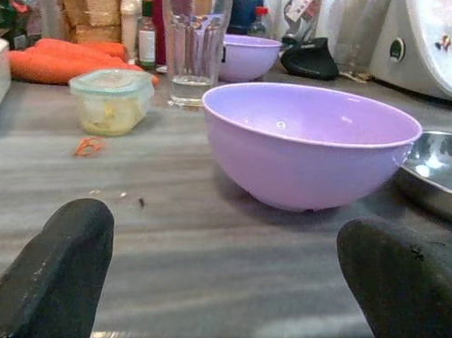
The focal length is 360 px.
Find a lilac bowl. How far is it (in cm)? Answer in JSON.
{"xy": [308, 146], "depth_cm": 18.7}
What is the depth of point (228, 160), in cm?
23.2
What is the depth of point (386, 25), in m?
0.66
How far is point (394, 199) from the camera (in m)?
0.27
